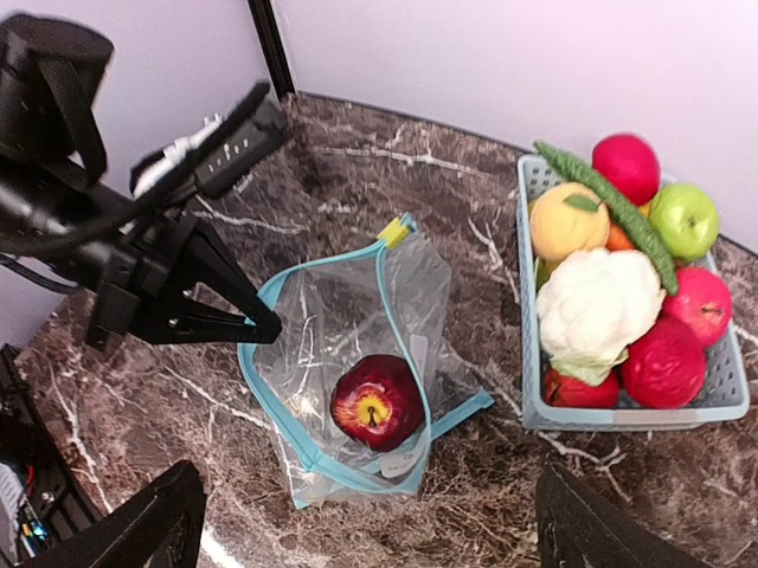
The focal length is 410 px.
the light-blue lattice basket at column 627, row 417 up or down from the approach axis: down
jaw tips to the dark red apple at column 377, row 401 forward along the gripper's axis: 4.8 in
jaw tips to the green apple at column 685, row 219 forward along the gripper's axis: 9.0 in
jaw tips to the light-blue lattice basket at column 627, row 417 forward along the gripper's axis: 4.8 in
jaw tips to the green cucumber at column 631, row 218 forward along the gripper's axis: 9.5 in
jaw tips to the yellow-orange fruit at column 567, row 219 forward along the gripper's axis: 9.6 in
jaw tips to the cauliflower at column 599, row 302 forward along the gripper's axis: 6.3 in
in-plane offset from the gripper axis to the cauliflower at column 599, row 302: right 6.3 in / down 1.2 in
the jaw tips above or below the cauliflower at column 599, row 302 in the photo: below
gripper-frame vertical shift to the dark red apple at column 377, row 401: down 3.1 in
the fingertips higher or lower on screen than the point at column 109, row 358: lower
